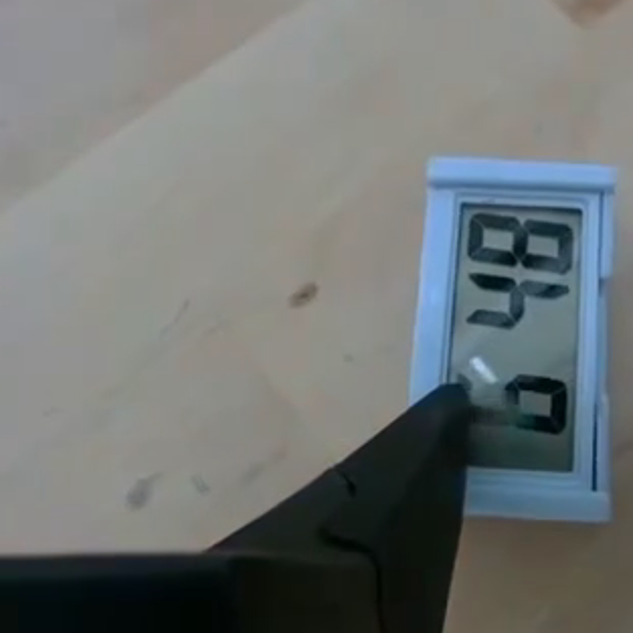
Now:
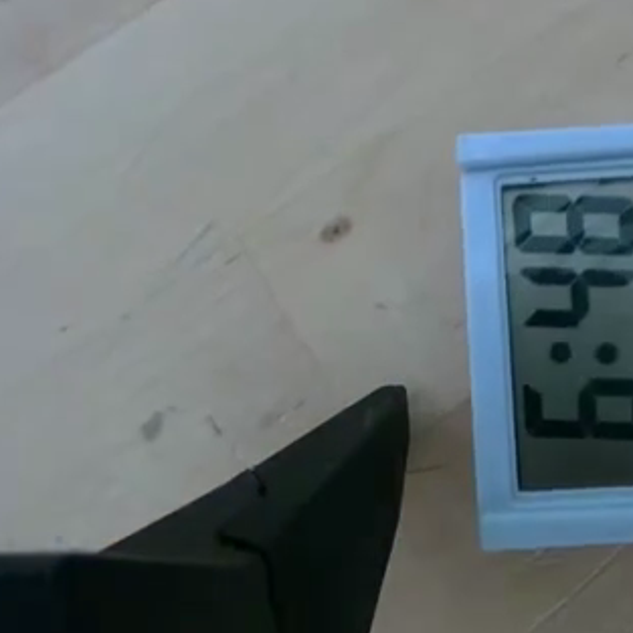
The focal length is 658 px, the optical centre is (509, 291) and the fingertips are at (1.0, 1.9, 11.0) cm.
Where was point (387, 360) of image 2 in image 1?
[356, 405]
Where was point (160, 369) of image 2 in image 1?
[147, 439]
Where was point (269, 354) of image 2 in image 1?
[250, 413]
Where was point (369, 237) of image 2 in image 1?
[334, 299]
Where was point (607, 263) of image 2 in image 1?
[544, 278]
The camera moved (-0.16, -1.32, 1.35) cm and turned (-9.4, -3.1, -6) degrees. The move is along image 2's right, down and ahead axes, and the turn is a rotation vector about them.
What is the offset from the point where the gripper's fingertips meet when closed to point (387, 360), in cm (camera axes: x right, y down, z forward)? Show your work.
Same point in image 1: (356, 405)
Lens distortion: small
Corrected for the turn = (356, 405) rotated by (9.4, 3.1, 6) degrees = (390, 281)
Shift in y = 281 - 360 = -79 px
Pixels from centre = 281 - 291 = -10 px
Depth = (focal length * move down - pixels from centre * move ahead) / shift = (658 * (-1.32) - (-10) * 1.35) / (-79) = (-868.56 - (-13.5)) / (-79) = -855.06 / (-79) = 10.8 cm
Right of the camera = (x - centre x) * depth / focal length = (387 - 509) * 10.8 / 658 = -2.0 cm
Down from the camera = (y - centre y) * depth / focal length = (360 - 291) * 10.8 / 658 = 1.1 cm
From the fingertips = (right, down, depth) - fingertips = (-2.0, 1.1, 10.8) - (1.0, 1.9, 11.0) = (-3.0, -0.8, -0.2) cm
If I closed now, would that point be between the fingertips? maybe
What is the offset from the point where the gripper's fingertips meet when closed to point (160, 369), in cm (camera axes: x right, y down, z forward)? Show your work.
Same point in image 1: (147, 439)
Lens distortion: small
Corrected for the turn = (147, 439) rotated by (9.4, 3.1, 6) degrees = (191, 292)
Shift in y = 292 - 369 = -77 px
Pixels from centre = 292 - 291 = 1 px
Depth = (focal length * move down - pixels from centre * move ahead) / shift = (658 * (-1.32) - 1 * 1.35) / (-77) = (-868.56 - 1.35) / (-77) = -869.91 / (-77) = 11.3 cm
Right of the camera = (x - centre x) * depth / focal length = (160 - 509) * 11.3 / 658 = -6.0 cm
Down from the camera = (y - centre y) * depth / focal length = (369 - 291) * 11.3 / 658 = 1.3 cm
From the fingertips = (right, down, depth) - fingertips = (-6.0, 1.3, 11.3) - (1.0, 1.9, 11.0) = (-7.0, -0.6, 0.3) cm
If I closed now, would that point be between the fingertips? no
